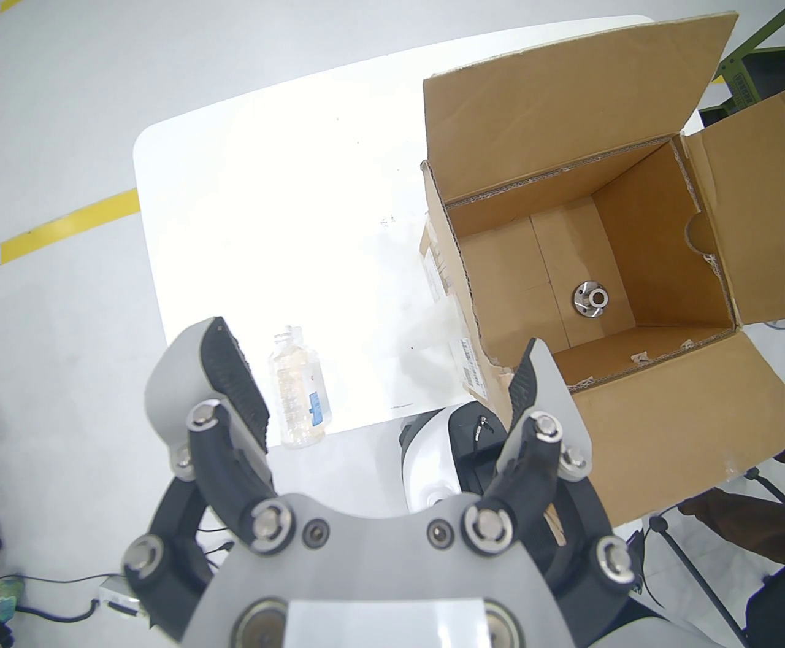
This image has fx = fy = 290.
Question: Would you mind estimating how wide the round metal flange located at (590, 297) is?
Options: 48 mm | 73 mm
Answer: 48 mm

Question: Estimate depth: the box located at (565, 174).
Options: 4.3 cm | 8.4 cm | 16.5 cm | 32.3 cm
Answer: 32.3 cm

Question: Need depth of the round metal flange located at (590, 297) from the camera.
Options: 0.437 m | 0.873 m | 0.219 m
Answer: 0.437 m

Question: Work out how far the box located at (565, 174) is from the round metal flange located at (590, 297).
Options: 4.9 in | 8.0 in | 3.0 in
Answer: 8.0 in

